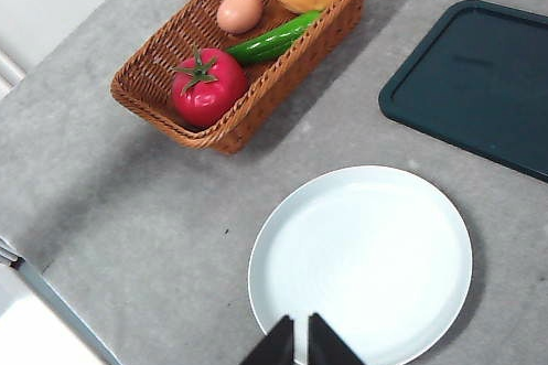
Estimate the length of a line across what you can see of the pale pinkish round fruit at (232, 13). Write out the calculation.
Physical size ≈ 5.3 cm
Opposite edges: (216, 13), (261, 13)
Apparent size = 261 − 216 = 45 px
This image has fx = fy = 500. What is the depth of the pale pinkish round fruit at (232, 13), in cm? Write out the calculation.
Depth = focal length × physical size / apparent size = 500 × 5.3 / 45 = 58.9 cm
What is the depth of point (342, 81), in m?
0.535
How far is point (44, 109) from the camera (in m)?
0.700
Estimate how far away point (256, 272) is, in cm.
43.7
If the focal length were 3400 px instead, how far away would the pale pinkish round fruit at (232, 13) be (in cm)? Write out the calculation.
Depth = focal length × physical size / apparent size = 3400 × 5.3 / 45 = 400.4 cm
